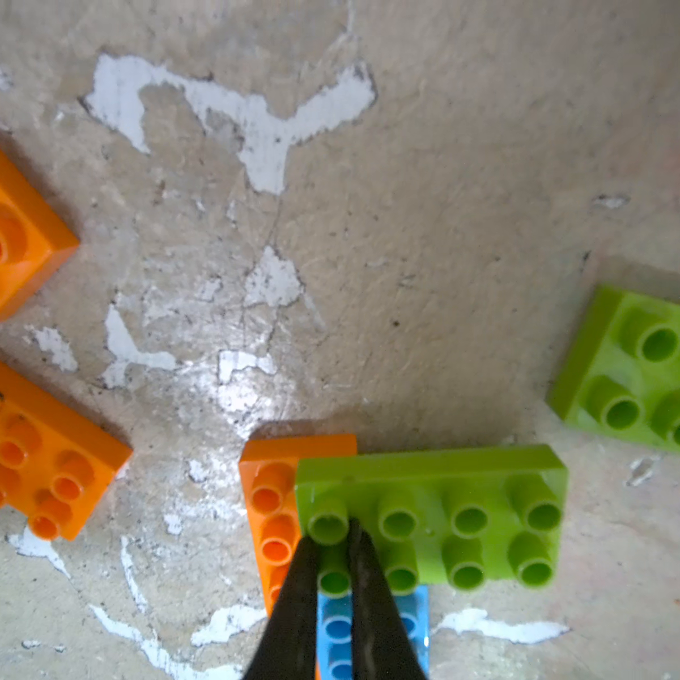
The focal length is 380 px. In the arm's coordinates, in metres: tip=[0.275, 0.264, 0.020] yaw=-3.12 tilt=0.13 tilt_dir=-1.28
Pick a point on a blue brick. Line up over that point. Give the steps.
Blue brick: pixel (336, 630)
Where the gripper would land: (333, 557)
Offset right in the image ≈ 0.001 m
Offset up in the image ≈ -0.024 m
Image right, in the arm's axes = (cos(yaw), sin(yaw)) = (cos(-3.12), sin(-3.12)) = (-1.000, -0.022)
Image up, in the arm's axes = (-sin(yaw), cos(yaw)) = (0.022, -1.000)
Move = offset right · image right + offset up · image up = 0.001 · (-1.000, -0.022) + (-0.024) · (0.022, -1.000) = (-0.002, 0.024) m
New position = tip + move = (0.275, 0.264) + (-0.002, 0.024) = (0.273, 0.288) m
Length of the move = √((-0.002)² + 0.024²) = 0.024 m
Lined up already (within 0.02 m)? 0.024 ≥ 0.02, so no
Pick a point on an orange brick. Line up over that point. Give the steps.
Orange brick: pixel (269, 507)
Where the gripper would land: (333, 557)
Offset right in the image ≈ -0.017 m
Offset up in the image ≈ 0.007 m
Image right, in the arm's axes = (cos(yaw), sin(yaw)) = (cos(-3.12), sin(-3.12)) = (-1.000, -0.022)
Image up, in the arm's axes = (-sin(yaw), cos(yaw)) = (0.022, -1.000)
Move = offset right · image right + offset up · image up = -0.017 · (-1.000, -0.022) + 0.007 · (0.022, -1.000) = (0.017, -0.007) m
New position = tip + move = (0.275, 0.264) + (0.017, -0.007) = (0.292, 0.257) m
Length of the move = √(0.017² + (-0.007)²) = 0.018 m
Lined up already (within 0.02 m)? 0.018 < 0.02, so yes
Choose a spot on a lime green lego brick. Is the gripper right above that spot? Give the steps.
Lime green lego brick: pixel (436, 518)
Where the gripper would land: (333, 557)
Offset right in the image ≈ 0.025 m
Offset up in the image ≈ 0.010 m
Image right, in the arm's axes = (cos(yaw), sin(yaw)) = (cos(-3.12), sin(-3.12)) = (-1.000, -0.022)
Image up, in the arm's axes = (-sin(yaw), cos(yaw)) = (0.022, -1.000)
Move = offset right · image right + offset up · image up = 0.025 · (-1.000, -0.022) + 0.010 · (0.022, -1.000) = (-0.025, -0.011) m
New position = tip + move = (0.275, 0.264) + (-0.025, -0.011) = (0.250, 0.253) m
Length of the move = √((-0.025)² + (-0.011)²) = 0.027 m
Lined up (within 0.02 m)? 0.027 ≥ 0.02, so no
